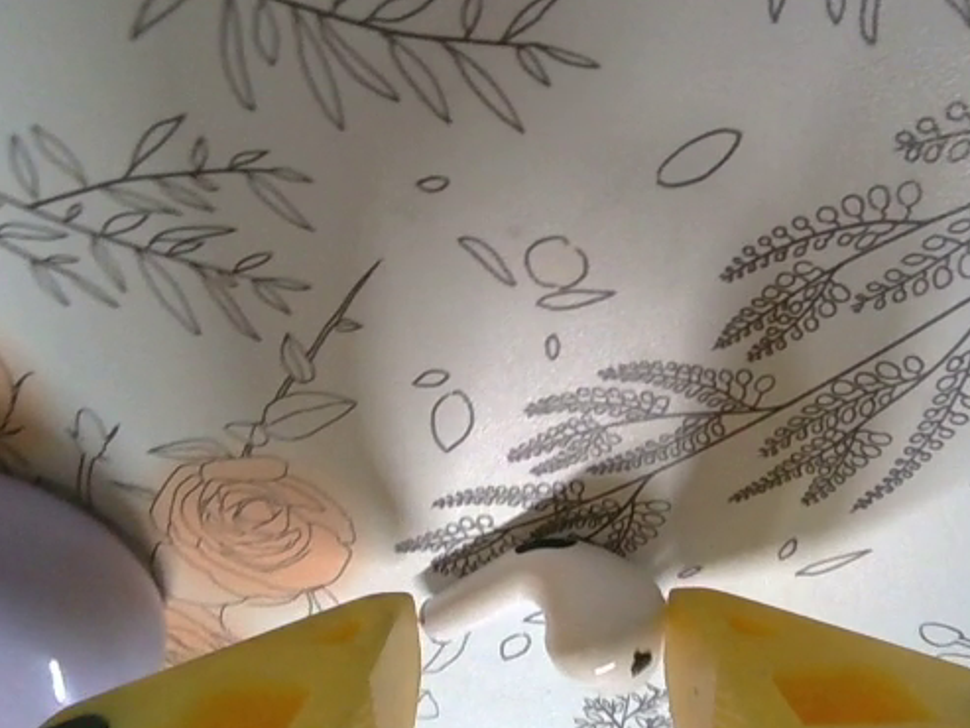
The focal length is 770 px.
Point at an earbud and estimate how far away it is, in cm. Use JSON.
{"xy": [603, 606], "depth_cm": 9.2}
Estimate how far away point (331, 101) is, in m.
0.067
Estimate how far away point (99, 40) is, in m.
0.066
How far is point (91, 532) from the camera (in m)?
0.094
